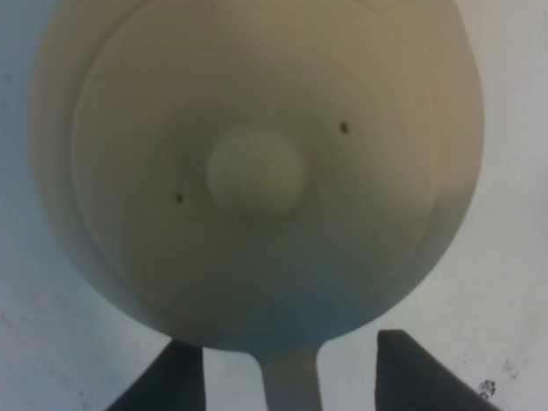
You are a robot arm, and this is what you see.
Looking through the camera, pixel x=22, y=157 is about 14.7 centimetres away.
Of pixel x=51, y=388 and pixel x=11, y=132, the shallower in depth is pixel x=11, y=132.
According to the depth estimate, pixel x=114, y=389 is 17.0 centimetres from the camera.
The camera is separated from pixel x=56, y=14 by 13.6 centimetres.
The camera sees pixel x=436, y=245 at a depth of 15.8 centimetres.
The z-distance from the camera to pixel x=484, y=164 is 15.3 centimetres.
